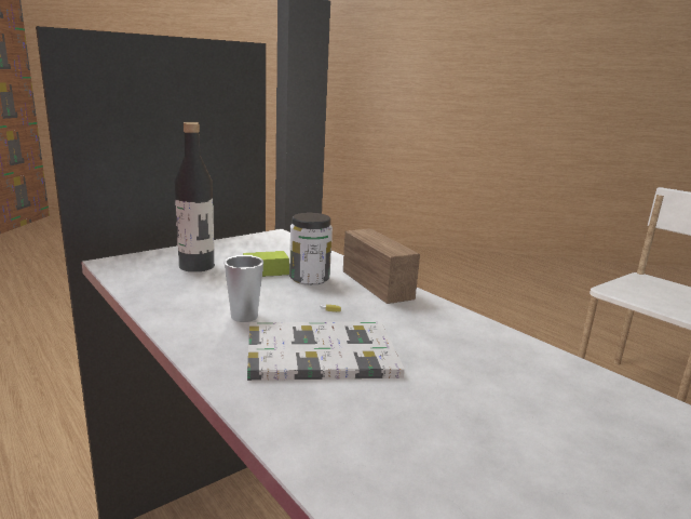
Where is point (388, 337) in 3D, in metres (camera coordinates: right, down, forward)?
(0.065, 0.122, 0.811)

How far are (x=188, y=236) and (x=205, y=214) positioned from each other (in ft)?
0.187

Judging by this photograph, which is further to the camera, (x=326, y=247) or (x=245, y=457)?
(x=326, y=247)

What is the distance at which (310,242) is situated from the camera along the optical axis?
1001 mm

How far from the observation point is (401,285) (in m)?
0.971

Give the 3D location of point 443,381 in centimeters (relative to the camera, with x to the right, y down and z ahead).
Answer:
(13.4, 16.8, 73.1)

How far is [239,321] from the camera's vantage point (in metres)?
0.860

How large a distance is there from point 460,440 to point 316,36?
205.2 cm

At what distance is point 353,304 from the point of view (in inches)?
37.80

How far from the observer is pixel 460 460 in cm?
57.9

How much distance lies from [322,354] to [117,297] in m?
0.427

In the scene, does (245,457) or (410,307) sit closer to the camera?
(245,457)

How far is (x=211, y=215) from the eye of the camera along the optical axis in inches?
41.59

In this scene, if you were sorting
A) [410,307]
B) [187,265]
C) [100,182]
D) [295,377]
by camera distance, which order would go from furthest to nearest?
1. [100,182]
2. [187,265]
3. [410,307]
4. [295,377]

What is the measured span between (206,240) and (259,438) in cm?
56.6

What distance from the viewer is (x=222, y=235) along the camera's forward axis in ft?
4.649

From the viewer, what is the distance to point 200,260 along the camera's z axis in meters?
1.062

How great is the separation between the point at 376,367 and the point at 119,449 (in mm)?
1019

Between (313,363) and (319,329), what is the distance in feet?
0.352

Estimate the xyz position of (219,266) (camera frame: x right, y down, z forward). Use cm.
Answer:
(-27.4, 1.6, 110.7)

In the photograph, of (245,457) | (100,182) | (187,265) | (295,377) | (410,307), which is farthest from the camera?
(100,182)

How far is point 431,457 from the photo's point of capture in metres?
0.579
